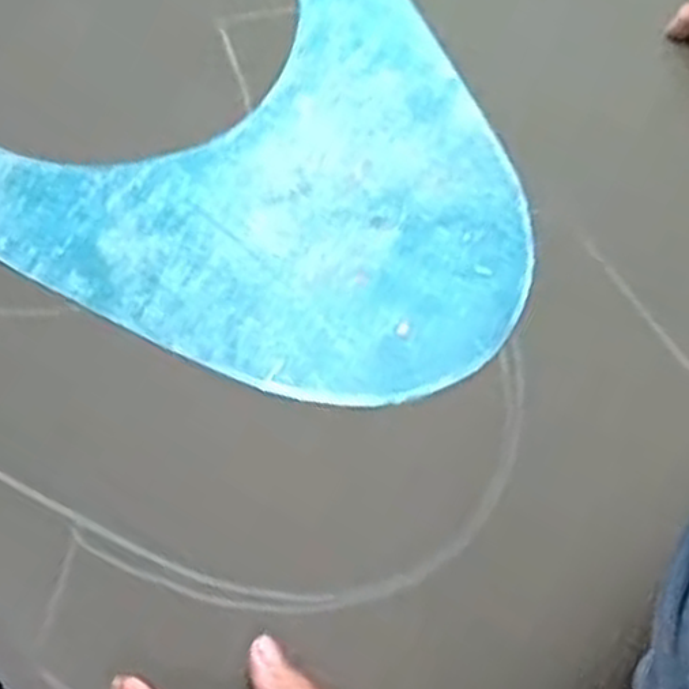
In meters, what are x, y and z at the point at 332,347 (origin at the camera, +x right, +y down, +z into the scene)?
(-0.006, 0.001, 0.545)

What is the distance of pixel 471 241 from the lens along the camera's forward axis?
575 millimetres

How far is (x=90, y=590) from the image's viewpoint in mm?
493

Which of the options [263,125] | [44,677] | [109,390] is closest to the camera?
[44,677]

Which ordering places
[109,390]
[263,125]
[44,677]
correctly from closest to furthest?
[44,677], [109,390], [263,125]

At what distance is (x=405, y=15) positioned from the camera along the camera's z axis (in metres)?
0.642

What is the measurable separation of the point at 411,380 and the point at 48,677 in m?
0.225

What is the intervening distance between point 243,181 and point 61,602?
24.7 cm

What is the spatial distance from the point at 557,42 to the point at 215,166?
0.394 metres

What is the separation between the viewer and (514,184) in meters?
0.592

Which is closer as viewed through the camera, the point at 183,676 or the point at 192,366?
the point at 183,676

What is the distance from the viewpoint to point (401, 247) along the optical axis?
570 millimetres

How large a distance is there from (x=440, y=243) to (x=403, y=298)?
0.041m

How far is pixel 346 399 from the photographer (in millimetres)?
535

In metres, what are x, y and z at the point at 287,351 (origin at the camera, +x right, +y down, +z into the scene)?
(-0.030, 0.004, 0.544)

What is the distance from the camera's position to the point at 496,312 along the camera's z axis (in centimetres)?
55.9

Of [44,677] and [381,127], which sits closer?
[44,677]

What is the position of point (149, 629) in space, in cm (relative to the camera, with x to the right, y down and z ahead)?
(-9.2, 13.3, 49.2)

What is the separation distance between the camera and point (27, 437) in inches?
20.76

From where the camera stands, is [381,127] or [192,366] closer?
[192,366]

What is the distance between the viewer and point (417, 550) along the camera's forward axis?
0.547 meters

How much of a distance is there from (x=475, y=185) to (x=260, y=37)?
7.00 inches

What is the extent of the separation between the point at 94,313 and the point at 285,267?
10.7 centimetres
